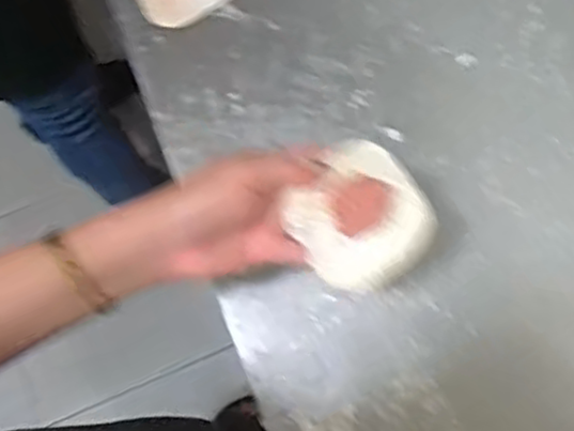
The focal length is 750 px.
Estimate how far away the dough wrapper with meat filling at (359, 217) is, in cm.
45.1
